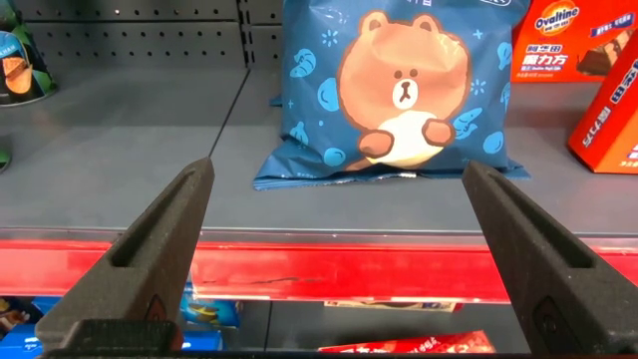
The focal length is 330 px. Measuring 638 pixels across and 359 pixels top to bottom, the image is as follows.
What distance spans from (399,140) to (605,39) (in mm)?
332

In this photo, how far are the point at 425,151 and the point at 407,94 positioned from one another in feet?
0.141

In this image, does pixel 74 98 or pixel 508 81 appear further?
pixel 74 98

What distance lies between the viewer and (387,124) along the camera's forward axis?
0.708ft

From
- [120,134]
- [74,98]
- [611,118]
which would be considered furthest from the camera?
[74,98]

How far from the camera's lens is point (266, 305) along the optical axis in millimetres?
629

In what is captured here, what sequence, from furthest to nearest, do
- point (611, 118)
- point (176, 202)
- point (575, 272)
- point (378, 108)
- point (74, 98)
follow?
point (74, 98) > point (611, 118) > point (378, 108) > point (176, 202) > point (575, 272)

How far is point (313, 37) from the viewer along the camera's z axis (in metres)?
0.207

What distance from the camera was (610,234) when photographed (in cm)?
21.2

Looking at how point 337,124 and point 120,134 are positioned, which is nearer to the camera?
point 337,124

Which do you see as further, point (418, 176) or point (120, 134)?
point (120, 134)

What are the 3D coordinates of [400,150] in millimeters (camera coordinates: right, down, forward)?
(57, -20, 225)

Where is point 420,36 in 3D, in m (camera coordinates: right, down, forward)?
(0.065, -0.090, 0.205)

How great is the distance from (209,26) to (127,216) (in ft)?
1.000

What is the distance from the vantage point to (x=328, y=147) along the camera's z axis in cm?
22.2

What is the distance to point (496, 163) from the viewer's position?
242 mm

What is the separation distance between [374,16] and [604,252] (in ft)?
0.688

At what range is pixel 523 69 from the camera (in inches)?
15.30

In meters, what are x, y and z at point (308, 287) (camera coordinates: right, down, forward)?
(-0.006, 0.075, 0.222)

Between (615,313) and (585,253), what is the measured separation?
0.017 meters

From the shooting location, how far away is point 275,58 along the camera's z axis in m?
0.449

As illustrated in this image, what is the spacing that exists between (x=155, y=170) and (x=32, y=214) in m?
0.087

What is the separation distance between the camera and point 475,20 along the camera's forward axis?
8.26 inches
